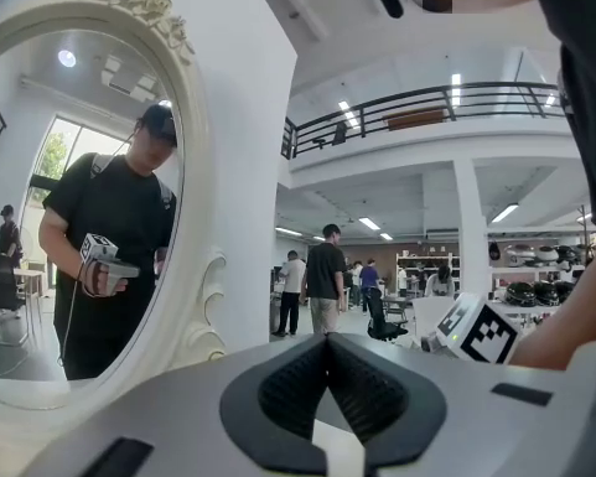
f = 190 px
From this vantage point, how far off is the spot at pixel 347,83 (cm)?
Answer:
307.0 cm.
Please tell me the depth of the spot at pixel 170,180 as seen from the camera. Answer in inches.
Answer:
10.8 in.
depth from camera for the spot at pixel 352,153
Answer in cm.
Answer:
224.7 cm.
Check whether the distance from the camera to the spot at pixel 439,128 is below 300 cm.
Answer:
Yes.
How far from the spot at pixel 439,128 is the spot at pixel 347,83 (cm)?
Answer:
245.8 cm.
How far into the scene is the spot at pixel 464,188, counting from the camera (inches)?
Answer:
55.0 in.
